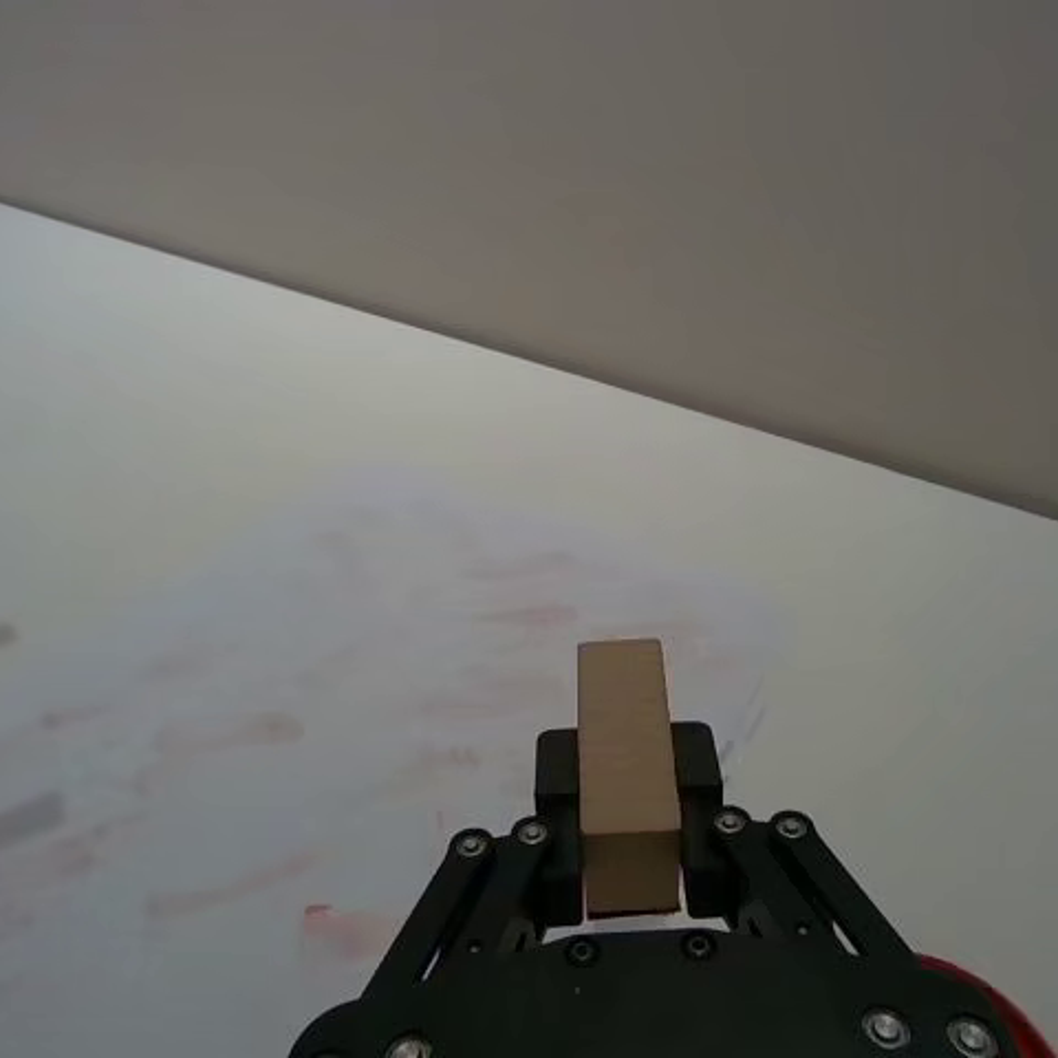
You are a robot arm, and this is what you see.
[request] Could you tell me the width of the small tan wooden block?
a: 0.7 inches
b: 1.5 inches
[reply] a
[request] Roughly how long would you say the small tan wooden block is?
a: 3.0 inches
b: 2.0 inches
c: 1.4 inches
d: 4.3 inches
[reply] b
